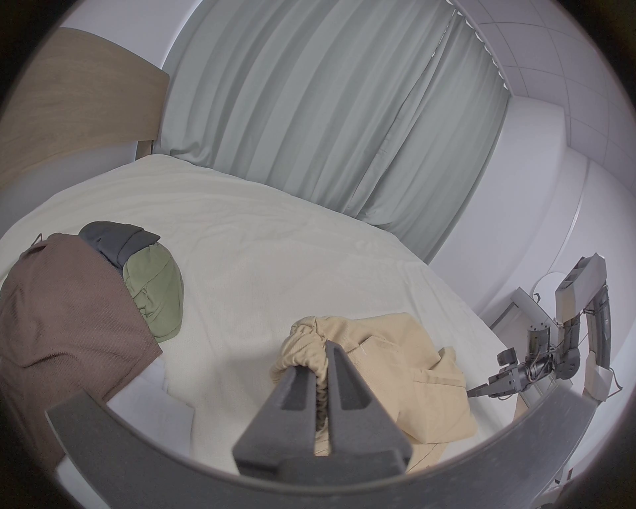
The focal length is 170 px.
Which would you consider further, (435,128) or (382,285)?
(435,128)

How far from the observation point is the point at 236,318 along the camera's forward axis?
232 mm

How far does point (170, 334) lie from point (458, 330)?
79.3 cm

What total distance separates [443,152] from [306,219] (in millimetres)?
1437

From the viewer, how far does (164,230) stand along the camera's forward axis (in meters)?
0.294

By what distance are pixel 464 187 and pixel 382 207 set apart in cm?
108.3

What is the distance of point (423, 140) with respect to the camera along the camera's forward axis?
1.081m

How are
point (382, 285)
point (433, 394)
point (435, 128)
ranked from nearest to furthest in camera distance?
1. point (433, 394)
2. point (382, 285)
3. point (435, 128)

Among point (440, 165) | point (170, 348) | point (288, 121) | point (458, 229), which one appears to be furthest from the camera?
point (458, 229)

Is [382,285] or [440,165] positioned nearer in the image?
[382,285]

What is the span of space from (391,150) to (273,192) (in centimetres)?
88.5

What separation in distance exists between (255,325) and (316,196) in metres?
1.093

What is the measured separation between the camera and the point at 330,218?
97.0 centimetres

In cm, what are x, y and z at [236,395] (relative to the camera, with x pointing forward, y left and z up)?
(14.8, 9.2, -15.8)

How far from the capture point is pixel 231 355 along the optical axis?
0.185 metres

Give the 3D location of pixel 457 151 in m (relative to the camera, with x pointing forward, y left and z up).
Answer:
(1.187, -1.329, 0.980)

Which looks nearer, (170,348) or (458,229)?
(170,348)

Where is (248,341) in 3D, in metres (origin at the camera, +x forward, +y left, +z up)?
(0.211, 0.096, -0.119)

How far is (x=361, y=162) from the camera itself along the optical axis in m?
1.147

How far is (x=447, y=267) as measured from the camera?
1.734 m

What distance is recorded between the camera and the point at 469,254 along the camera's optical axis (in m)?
1.548

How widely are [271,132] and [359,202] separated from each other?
804mm

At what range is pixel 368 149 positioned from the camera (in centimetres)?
109.3
